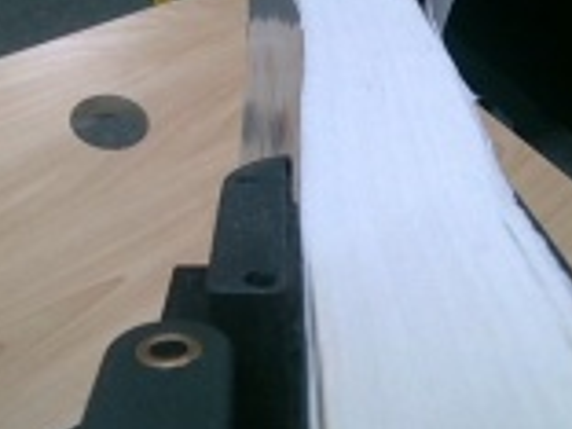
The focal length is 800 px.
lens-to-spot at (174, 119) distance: 52.1 cm
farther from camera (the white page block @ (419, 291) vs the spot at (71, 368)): the spot at (71, 368)
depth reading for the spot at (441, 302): 8.0 cm
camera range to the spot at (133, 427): 6.4 cm
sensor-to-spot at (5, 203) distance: 45.0 cm
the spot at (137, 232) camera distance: 45.8 cm
